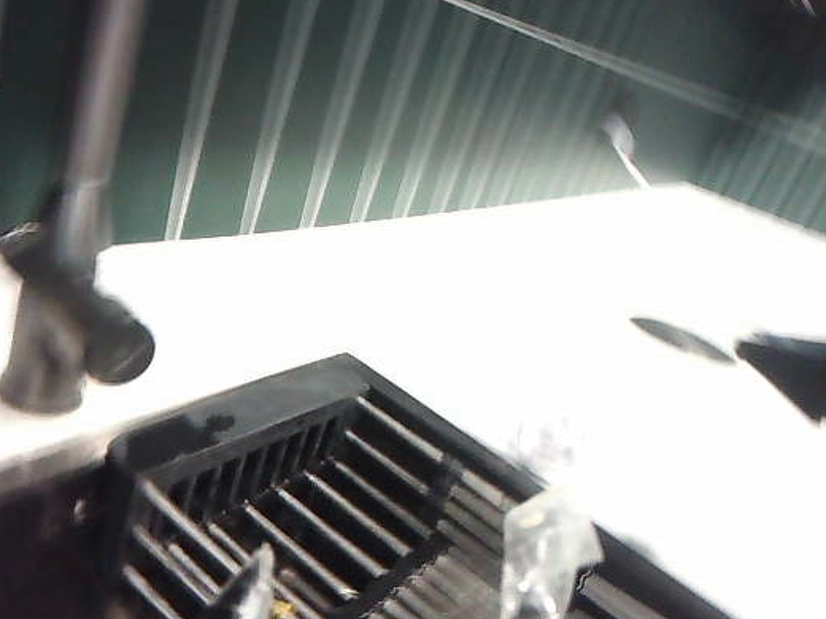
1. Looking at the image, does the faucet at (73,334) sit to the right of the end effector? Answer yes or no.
No.
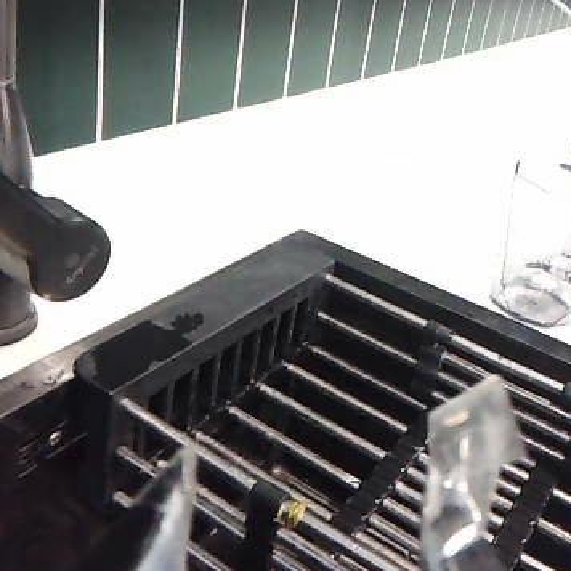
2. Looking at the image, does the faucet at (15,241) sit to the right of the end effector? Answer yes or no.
No.
